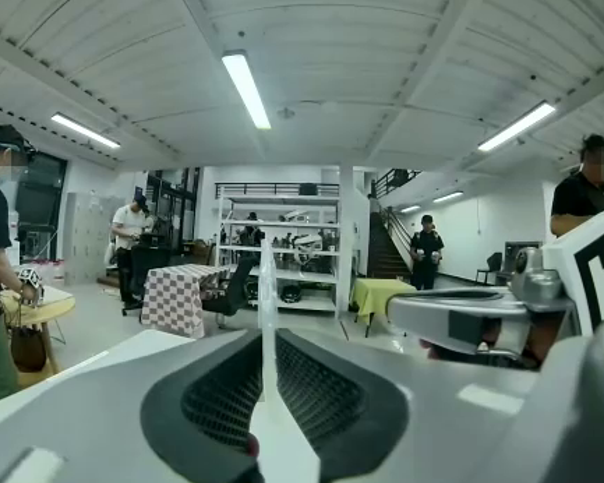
Estimate the camera's range to pixel (448, 130).
=> ~2.8 m
Check whether the distance from the camera to pixel (394, 52) is below 0.78 m. Yes or no?
=> No
Length of the straight line joining pixel (346, 179) and pixel (175, 90)?
=> ~3.1 m
How far does the camera sit from pixel (346, 179)?
=> ~3.9 m
Find the distance between pixel (162, 48) and the camera.
=> ~1.3 m
How far into the scene is pixel (299, 141), counting from the camera?
=> ~3.6 m
